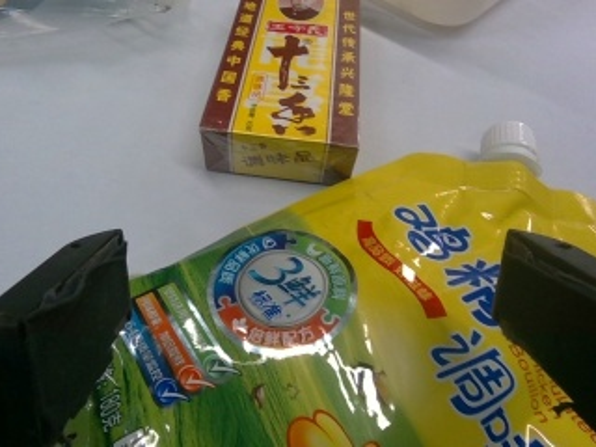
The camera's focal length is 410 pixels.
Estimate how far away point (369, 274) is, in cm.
12.1
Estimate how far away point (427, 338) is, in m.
0.110
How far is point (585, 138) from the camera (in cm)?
18.8
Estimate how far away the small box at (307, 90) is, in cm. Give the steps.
Physical size ≈ 6.0 cm
Edges: (212, 88), (359, 92)
Size in pixels = √((359 − 212)² + (92 − 88)²) = 147 px
Distance from the camera = focal length × physical size / size in pixels = 410 × 6.0 / 147 = 16.7 cm
